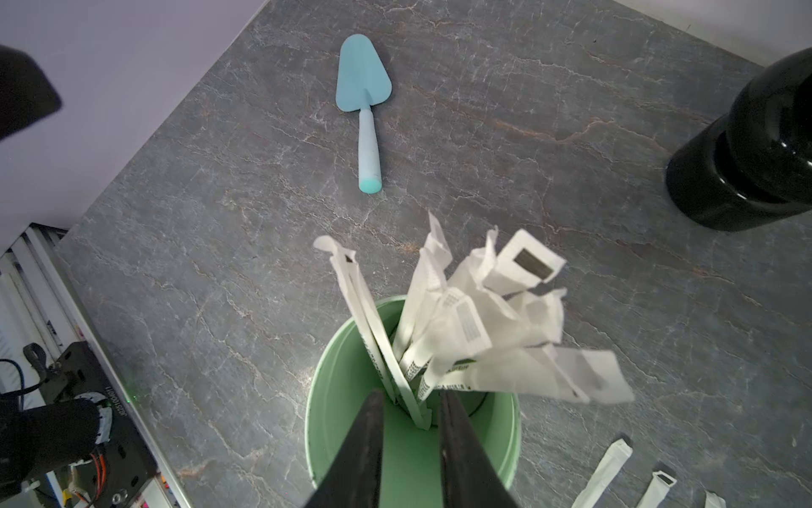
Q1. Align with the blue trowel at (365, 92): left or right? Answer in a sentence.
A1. The lateral correction needed for the blue trowel at (365, 92) is to the left.

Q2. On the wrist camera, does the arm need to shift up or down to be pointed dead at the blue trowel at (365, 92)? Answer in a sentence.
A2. Going by the hand-eye camera, the hand must shift toward the blue trowel at (365, 92) up.

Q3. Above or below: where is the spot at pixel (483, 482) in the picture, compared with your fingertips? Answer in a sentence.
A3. The spot at pixel (483, 482) appears below the fingertips in the picture.

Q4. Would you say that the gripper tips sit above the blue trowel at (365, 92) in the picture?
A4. No.

